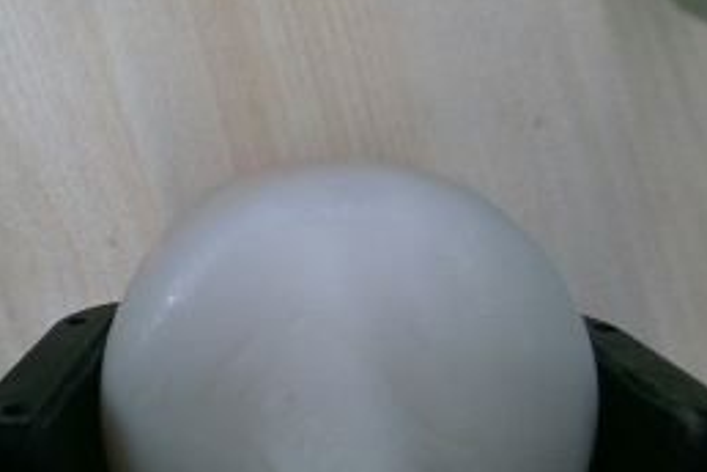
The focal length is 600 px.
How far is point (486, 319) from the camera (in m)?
0.065
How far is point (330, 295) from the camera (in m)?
0.064
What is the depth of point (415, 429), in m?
0.066
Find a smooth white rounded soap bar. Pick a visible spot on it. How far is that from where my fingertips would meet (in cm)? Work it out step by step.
Where the fingertips would meet: pixel (317, 330), depth ≈ 11.2 cm
Smooth white rounded soap bar: pixel (349, 385), depth ≈ 6.5 cm
Ahead = object depth - fingertip depth = 6.5 - 11.2 = -4.7 cm
Right of the fingertips ≈ 0.0 cm
Down from the fingertips ≈ 0.3 cm
Straight-line distance = √(ahead² + right² + down²) = √((-4.7)² + 0.0² + 0.3²) = 4.7 cm
